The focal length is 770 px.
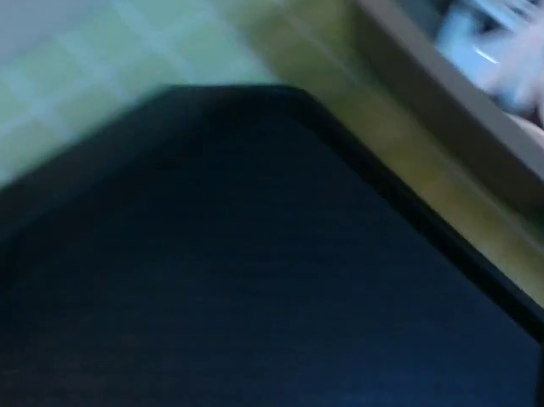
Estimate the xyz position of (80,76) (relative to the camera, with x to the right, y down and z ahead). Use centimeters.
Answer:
(-10.8, -7.3, 45.7)

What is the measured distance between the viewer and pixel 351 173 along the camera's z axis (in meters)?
0.433

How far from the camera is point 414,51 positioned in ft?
1.222

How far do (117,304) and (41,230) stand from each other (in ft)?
0.167

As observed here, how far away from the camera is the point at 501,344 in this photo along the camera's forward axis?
1.276ft

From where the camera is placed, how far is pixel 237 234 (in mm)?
415

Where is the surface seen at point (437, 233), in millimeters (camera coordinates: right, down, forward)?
(89, 16, 411)

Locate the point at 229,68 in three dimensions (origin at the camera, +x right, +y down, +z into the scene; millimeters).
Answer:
(-25, -80, 463)

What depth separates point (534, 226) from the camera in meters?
0.422

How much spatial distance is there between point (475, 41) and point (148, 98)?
202mm

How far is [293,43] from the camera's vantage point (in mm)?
473

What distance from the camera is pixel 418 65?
374 millimetres

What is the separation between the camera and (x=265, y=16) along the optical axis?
0.481 m

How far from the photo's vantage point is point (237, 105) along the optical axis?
0.434 m

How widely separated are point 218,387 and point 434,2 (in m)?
0.279

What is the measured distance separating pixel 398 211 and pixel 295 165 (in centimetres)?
6.3

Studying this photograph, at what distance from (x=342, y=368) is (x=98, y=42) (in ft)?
0.779

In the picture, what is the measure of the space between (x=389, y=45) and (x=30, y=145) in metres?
0.200
